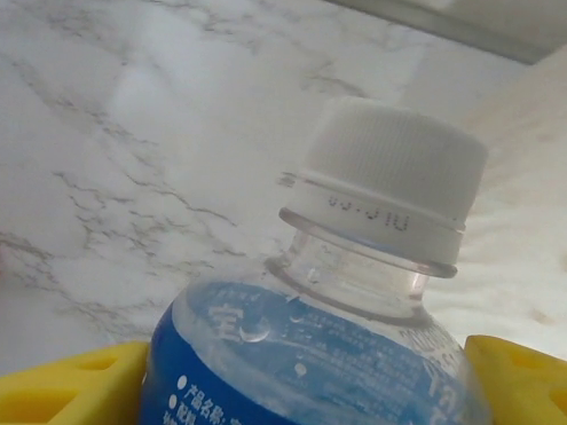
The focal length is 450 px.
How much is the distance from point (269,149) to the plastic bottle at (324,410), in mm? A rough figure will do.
Close to 298 millimeters.

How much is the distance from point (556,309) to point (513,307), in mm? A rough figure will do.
Close to 20 millimeters.

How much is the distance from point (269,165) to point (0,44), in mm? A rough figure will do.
Close to 194 millimeters.

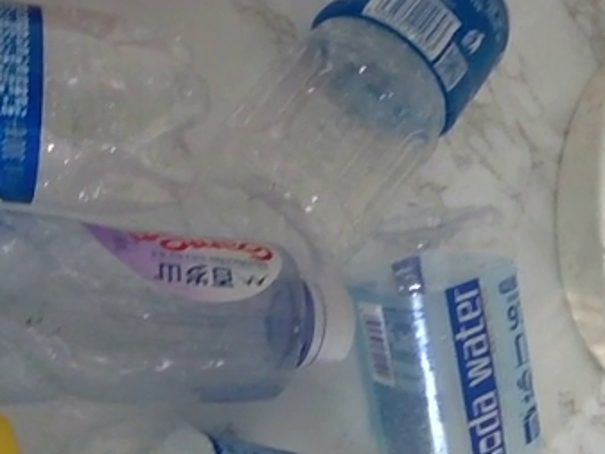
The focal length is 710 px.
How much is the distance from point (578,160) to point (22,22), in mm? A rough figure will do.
Close to 268 millimeters.

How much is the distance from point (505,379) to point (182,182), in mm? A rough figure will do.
Close to 142 millimeters.

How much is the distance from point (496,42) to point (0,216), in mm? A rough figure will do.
Close to 176 millimeters.

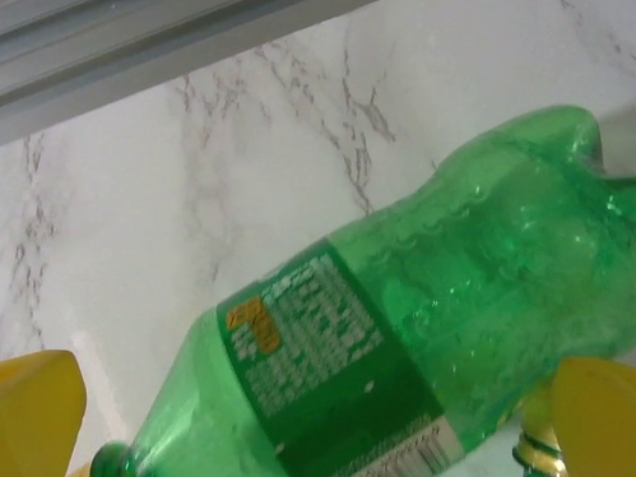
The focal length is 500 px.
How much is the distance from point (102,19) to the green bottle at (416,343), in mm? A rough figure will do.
Close to 147 millimeters.

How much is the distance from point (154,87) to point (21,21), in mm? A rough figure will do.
Close to 57 millimeters.

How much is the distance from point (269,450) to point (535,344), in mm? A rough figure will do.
Close to 58 millimeters.

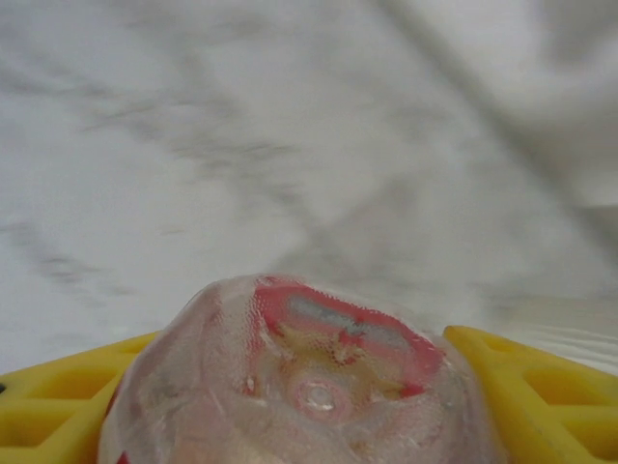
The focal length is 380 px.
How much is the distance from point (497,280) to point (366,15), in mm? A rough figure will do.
Close to 321 millimeters.

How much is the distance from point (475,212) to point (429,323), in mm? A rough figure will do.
Close to 137 millimeters.

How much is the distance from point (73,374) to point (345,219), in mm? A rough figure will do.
Close to 284 millimeters.

